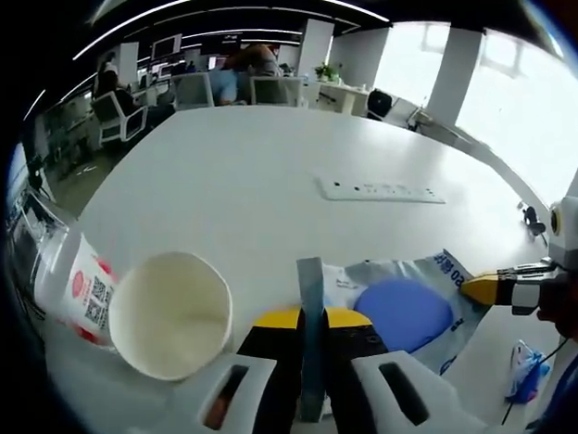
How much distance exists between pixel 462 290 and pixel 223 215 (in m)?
0.299

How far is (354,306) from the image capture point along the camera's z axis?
0.452 ft

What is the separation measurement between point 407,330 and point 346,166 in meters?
0.314

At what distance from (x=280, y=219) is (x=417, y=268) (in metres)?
0.171

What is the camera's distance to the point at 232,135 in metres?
0.428

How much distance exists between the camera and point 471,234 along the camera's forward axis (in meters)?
0.265

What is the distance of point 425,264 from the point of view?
0.176 m

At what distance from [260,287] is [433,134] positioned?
2776 millimetres

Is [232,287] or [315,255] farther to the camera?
[315,255]

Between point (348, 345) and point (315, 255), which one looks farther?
point (315, 255)

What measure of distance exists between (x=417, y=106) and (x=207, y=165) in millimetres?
2530

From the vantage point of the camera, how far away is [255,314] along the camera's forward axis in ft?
0.500

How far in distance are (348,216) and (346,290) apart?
0.419ft

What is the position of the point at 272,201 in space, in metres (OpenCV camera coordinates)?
(-0.022, -0.021, 0.263)

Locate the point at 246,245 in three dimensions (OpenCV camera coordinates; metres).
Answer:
(-0.046, 0.030, 0.206)

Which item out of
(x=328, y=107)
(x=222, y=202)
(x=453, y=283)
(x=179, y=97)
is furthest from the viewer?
(x=328, y=107)

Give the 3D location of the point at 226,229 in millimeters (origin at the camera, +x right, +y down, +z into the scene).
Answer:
(-73, 14, 220)

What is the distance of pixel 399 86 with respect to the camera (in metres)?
2.599

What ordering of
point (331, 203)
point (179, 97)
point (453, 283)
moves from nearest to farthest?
point (453, 283) < point (331, 203) < point (179, 97)

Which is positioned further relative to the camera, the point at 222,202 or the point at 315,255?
the point at 222,202

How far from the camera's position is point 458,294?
14.1 cm

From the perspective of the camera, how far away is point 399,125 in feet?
6.482

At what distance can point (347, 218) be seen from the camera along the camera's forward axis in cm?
25.4
